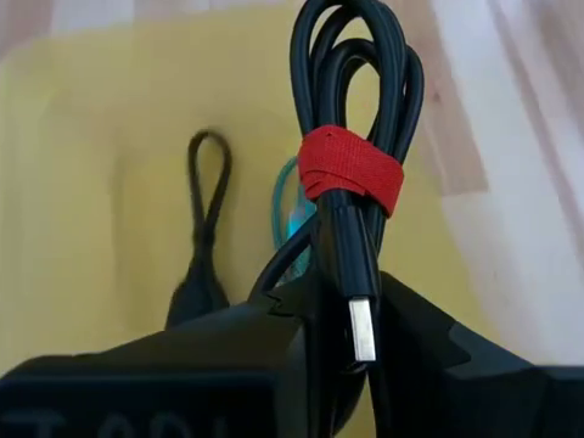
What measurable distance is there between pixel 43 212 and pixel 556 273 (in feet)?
0.768

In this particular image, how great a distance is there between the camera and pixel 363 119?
20.0cm

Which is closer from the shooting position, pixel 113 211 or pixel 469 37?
pixel 113 211

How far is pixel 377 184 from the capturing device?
3.95 inches

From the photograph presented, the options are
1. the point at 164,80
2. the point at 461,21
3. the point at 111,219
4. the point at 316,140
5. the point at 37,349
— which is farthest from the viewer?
the point at 461,21

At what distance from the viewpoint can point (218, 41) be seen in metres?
0.219

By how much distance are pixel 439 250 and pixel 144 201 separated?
0.448ft

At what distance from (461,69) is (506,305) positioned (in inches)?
5.15

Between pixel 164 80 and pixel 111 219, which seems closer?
pixel 111 219

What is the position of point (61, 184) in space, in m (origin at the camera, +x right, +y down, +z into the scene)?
(-0.107, -0.016, 0.186)

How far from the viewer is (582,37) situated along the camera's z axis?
8.97 inches

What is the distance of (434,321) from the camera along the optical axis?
0.072m

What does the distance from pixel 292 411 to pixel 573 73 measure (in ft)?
0.843

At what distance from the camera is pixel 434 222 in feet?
0.593

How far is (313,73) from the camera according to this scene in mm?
114

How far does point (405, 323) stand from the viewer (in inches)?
2.86

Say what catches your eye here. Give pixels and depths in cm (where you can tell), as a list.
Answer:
- teal cable (301,229)
- coiled black cable (337,95)
- red band (351,169)
- silver plug (360,331): 8.1 cm

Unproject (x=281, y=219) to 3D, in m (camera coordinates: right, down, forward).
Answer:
(-0.004, 0.000, 0.180)
